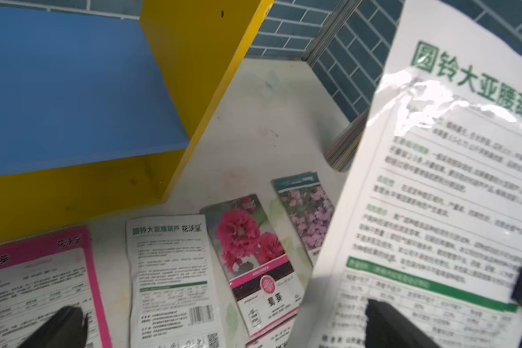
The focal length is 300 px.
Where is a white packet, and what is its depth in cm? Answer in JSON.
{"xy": [176, 320], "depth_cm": 35.5}
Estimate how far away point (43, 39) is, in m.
0.323
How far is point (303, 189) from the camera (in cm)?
55.7
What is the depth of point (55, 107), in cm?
28.4
